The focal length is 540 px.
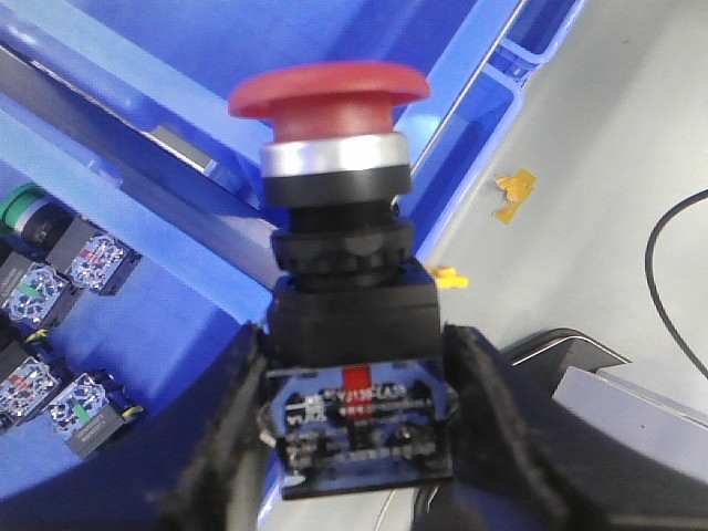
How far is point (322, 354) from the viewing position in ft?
0.344

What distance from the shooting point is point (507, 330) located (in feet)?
3.690

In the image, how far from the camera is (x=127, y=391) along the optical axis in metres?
0.344

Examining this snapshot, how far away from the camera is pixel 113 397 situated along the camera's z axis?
1.057ft

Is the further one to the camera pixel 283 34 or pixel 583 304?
pixel 583 304

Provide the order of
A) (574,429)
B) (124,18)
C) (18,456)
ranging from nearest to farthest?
(574,429) → (18,456) → (124,18)

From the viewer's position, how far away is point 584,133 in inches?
48.07

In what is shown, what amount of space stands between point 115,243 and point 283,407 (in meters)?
0.260

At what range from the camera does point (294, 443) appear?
10.8cm

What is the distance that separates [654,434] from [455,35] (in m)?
0.623

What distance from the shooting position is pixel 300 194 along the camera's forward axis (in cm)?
10.0

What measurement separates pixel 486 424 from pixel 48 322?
319 millimetres

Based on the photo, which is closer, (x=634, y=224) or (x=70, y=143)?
(x=70, y=143)

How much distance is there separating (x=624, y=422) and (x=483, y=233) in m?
0.526

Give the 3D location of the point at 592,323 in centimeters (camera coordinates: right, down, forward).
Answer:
(48.6, 16.9, 111.7)

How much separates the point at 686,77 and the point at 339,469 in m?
1.420

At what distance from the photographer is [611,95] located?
1239 mm

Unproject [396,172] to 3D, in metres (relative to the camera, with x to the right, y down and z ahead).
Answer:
(0.008, -0.013, 0.105)

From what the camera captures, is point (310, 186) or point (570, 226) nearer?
point (310, 186)

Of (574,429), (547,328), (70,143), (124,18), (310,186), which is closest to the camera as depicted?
(574,429)

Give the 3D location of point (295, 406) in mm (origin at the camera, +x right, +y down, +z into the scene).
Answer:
(-12, 32, 107)

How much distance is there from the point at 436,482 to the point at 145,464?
6.4 cm

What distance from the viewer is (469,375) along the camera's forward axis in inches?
3.94
